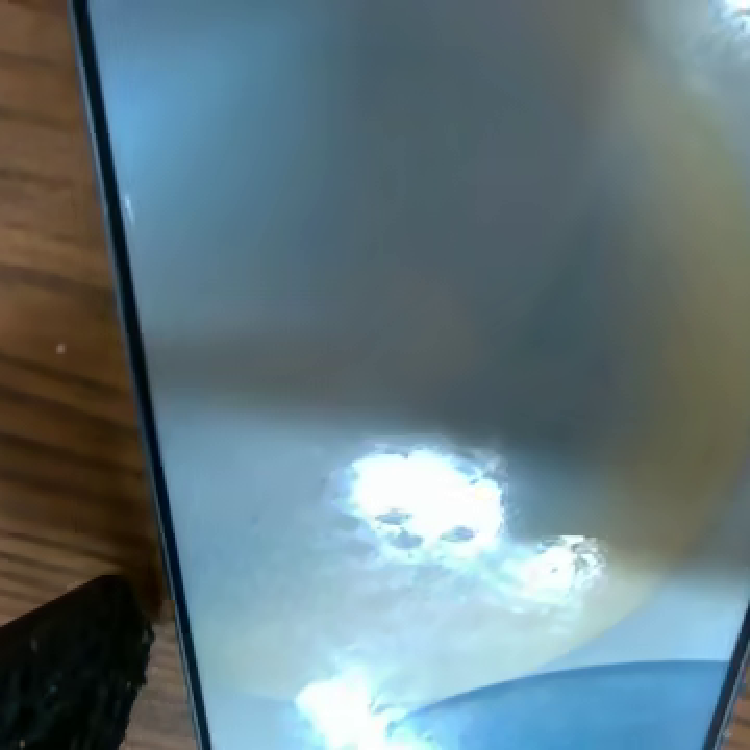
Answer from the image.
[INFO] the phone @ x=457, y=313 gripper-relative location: left: 1 millimeter, up: 45 millimeters, forward: 1 millimeter
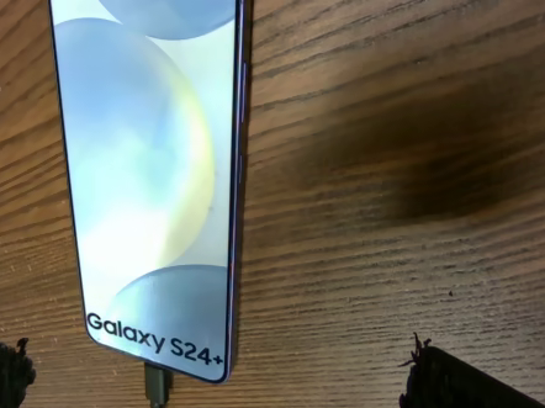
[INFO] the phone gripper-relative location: left: 25 millimeters, up: 25 millimeters, forward: 70 millimeters
